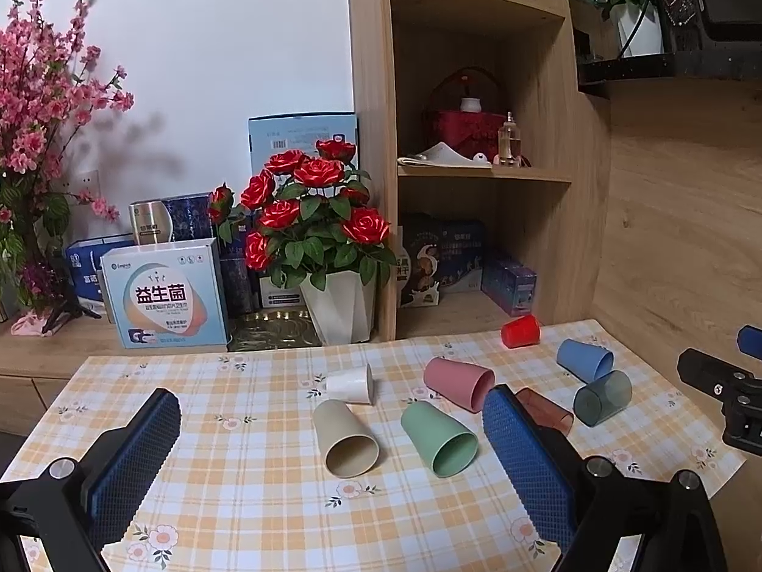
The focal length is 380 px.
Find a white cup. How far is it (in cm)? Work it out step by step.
Location: (350, 383)
Endpoints: (325, 383), (372, 383)
Apparent span = 372 - 325 = 47 px
True span ≈ 7.4 cm
Distance from the camera = focal length · true span / apparent span = 380 · 7.4 / 47 = 59.8 cm
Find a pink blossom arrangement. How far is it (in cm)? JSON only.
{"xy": [38, 88], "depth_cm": 66.3}
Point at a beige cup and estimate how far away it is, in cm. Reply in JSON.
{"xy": [330, 419], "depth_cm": 47.2}
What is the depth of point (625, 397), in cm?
44.6
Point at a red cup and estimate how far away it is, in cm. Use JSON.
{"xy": [522, 331], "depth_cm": 69.1}
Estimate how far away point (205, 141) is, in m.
0.95
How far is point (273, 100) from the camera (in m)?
0.92
